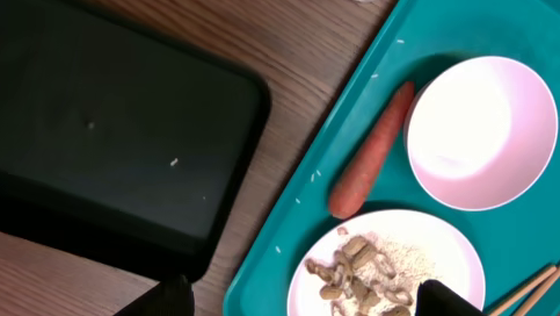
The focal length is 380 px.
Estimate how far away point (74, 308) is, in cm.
34.9
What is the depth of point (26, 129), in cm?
30.6
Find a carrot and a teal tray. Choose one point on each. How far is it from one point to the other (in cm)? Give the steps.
Carrot: pixel (353, 188), depth ~ 31.4 cm
Teal tray: pixel (502, 9), depth ~ 31.3 cm
Offset across the image ~ 19.5 cm
Depth offset = 31.4 - 31.3 = 0.1 cm
Distance = sqrt(offset across the image**2 + depth offset**2) = sqrt(19.5**2 + 0.1**2) = 19.5 cm
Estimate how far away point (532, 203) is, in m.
0.36
